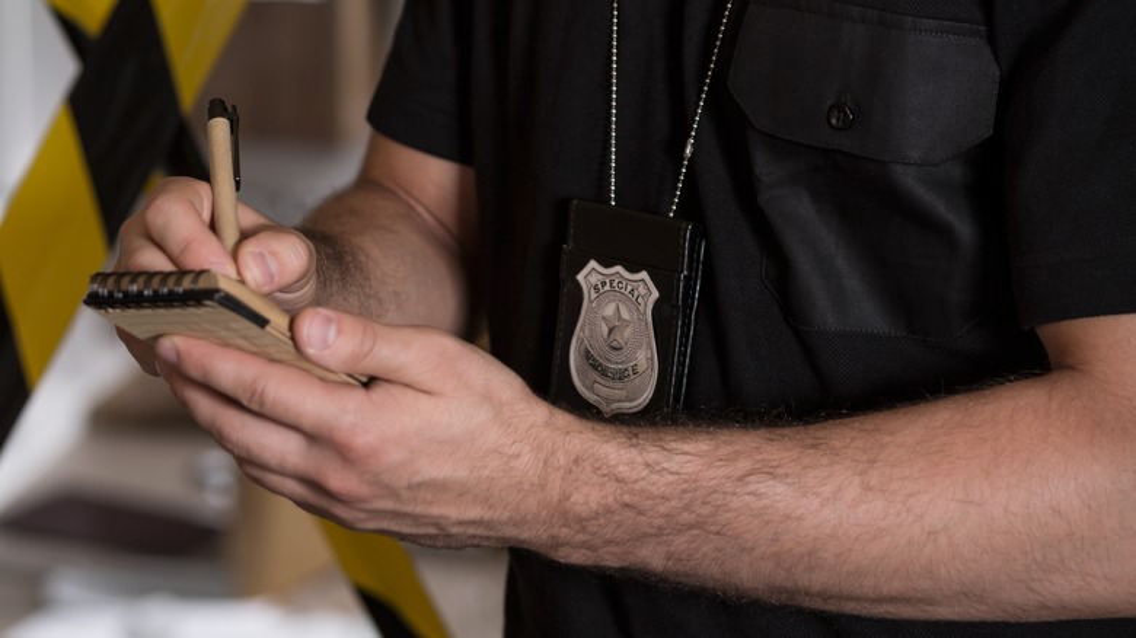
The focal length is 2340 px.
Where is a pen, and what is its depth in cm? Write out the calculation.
Location: (225, 171)
Opposite edges: (219, 98), (230, 252)
Size in the image = sqrt((230 - 219)**2 + (252 - 98)**2) = 154 px
True size ~ 6.5 cm
Depth = focal length * true size / size in the image = 2340 * 6.5 / 154 = 98.8 cm
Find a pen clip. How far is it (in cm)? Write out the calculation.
Location: (233, 131)
Opposite edges: (219, 98), (239, 190)
Size in the image = sqrt((239 - 219)**2 + (190 - 98)**2) = 94 px
True size ~ 4.0 cm
Depth = focal length * true size / size in the image = 2340 * 4.0 / 94 = 99.6 cm
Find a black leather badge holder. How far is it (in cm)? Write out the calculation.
Location: (625, 310)
Opposite edges: (615, 414), (635, 211)
Size in the image = sqrt((635 - 615)**2 + (414 - 211)**2) = 204 px
True size ~ 9.9 cm
Depth = focal length * true size / size in the image = 2340 * 9.9 / 204 = 113.6 cm
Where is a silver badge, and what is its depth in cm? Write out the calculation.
Location: (615, 340)
Opposite edges: (613, 267), (616, 412)
Size in the image = sqrt((616 - 613)**2 + (412 - 267)**2) = 145 px
True size ~ 7.1 cm
Depth = focal length * true size / size in the image = 2340 * 7.1 / 145 = 114.6 cm
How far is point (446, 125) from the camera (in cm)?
128.9
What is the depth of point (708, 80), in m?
1.105
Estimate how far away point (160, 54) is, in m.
1.237
